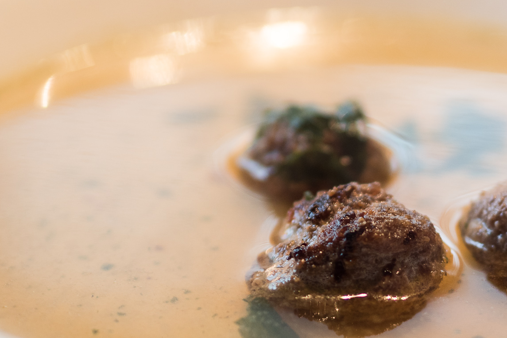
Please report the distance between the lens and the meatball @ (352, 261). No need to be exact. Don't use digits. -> twenty centimetres
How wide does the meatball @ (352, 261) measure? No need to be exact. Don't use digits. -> three centimetres
